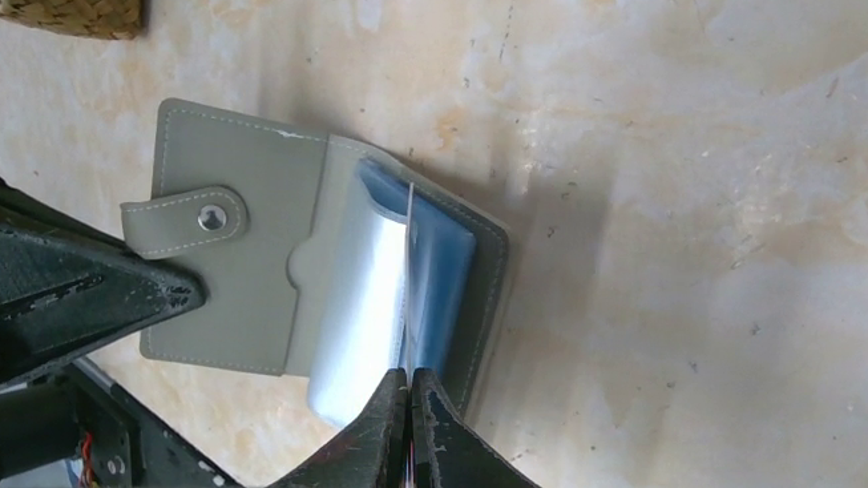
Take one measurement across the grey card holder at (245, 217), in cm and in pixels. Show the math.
True size ≈ 10.3 cm
Opposite edges: (285, 373), (338, 137)
Size in pixels = √((338 − 285)² + (373 − 137)²) = 242 px
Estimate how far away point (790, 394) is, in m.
0.140
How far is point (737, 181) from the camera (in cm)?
13.9
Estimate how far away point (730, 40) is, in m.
0.135
